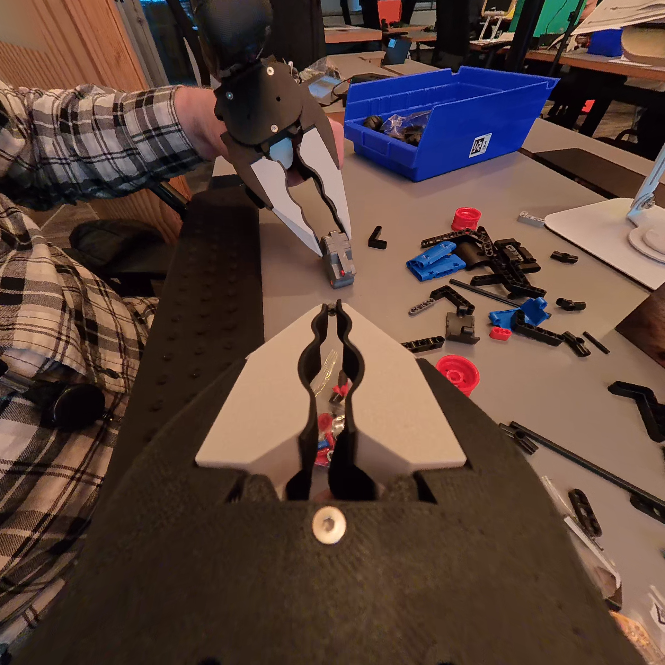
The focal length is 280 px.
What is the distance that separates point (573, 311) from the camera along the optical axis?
266 mm

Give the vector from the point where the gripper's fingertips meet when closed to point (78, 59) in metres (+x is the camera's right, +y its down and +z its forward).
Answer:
(-0.413, -0.428, 0.300)

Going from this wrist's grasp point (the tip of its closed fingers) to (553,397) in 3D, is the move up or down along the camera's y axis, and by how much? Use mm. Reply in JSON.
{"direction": "down", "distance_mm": 64}

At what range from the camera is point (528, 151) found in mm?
539

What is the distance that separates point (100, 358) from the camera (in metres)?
0.231

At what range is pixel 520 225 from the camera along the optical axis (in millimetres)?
367

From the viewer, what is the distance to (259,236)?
36.1 cm

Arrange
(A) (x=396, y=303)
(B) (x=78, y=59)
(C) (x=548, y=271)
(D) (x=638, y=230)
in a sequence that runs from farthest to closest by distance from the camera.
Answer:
(B) (x=78, y=59), (D) (x=638, y=230), (C) (x=548, y=271), (A) (x=396, y=303)

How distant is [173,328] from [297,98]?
22.9 centimetres

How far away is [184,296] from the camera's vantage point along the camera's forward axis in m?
0.270

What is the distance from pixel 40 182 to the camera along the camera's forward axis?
322 mm

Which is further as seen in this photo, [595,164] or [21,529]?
[595,164]

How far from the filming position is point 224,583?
0.140 feet

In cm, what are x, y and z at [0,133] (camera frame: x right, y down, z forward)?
(-32.8, -19.7, 27.6)

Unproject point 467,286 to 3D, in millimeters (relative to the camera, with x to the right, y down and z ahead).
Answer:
(140, -48, 289)

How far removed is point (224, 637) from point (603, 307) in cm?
36.5

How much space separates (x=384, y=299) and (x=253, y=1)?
22.3cm

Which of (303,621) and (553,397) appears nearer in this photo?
(303,621)

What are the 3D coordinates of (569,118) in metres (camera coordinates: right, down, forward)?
(1.691, -1.526, 1.993)

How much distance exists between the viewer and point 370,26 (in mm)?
3452

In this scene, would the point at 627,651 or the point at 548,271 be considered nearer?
the point at 627,651

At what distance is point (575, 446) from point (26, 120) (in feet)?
1.900

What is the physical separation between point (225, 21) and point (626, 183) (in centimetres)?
58.7

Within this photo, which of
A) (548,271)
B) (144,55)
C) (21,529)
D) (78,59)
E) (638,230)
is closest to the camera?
(21,529)

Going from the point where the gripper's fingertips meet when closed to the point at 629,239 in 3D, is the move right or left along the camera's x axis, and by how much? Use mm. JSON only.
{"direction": "right", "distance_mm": 344}

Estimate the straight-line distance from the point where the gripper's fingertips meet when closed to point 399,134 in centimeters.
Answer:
52.9

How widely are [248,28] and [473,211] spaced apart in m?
0.304
